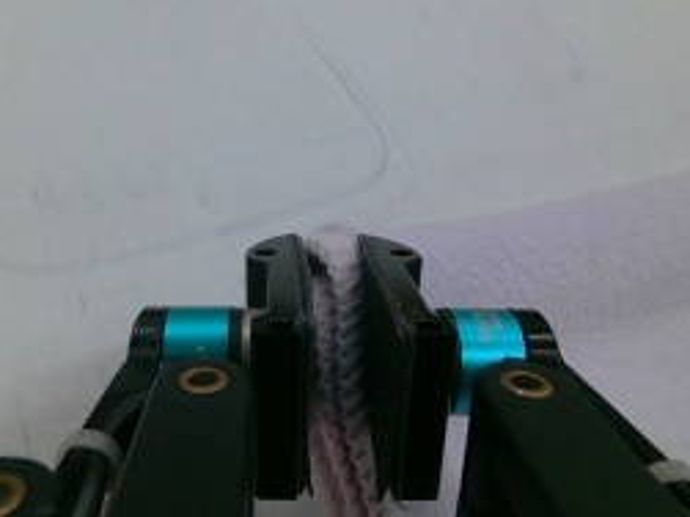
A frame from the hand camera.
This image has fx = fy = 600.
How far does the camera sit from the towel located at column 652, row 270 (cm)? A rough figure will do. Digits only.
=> 21
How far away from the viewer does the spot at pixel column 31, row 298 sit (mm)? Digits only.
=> 143
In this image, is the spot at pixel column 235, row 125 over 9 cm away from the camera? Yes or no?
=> yes
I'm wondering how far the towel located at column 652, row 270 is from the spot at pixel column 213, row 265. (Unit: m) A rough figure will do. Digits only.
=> 0.14
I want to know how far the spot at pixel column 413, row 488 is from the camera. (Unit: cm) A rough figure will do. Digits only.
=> 8
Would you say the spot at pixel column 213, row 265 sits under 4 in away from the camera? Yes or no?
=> no
